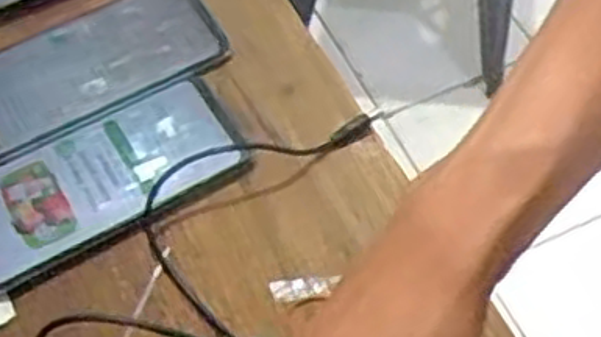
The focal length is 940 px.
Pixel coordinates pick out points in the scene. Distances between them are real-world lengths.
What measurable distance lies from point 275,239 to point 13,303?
5.74 inches

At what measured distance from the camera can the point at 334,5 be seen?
1560mm

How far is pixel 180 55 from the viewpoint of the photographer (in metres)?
0.581

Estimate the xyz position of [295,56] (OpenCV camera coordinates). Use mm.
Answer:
(-3, -70, 589)

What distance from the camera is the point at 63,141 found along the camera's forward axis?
0.546 metres

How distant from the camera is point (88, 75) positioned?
1.873ft

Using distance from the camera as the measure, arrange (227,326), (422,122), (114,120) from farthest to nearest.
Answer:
(422,122), (114,120), (227,326)

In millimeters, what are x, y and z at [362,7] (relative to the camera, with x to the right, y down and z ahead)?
(104, -270, 1566)

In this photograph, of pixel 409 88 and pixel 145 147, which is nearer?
pixel 145 147

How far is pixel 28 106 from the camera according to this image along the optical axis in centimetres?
55.9

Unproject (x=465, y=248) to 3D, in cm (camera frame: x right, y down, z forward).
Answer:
(6.1, 3.0, 34.8)

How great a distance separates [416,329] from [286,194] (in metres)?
0.206

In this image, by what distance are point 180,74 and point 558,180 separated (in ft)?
0.952

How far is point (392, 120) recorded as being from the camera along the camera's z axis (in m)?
1.460

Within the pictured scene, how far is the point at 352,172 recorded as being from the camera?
548 mm

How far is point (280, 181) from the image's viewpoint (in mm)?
546

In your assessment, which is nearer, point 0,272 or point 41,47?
point 0,272

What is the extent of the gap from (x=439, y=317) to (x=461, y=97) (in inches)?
46.52

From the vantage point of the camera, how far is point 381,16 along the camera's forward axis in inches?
61.22

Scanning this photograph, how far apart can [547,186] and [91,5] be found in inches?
14.19

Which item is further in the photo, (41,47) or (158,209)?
(41,47)

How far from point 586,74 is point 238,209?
248 millimetres

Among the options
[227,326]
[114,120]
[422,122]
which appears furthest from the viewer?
[422,122]
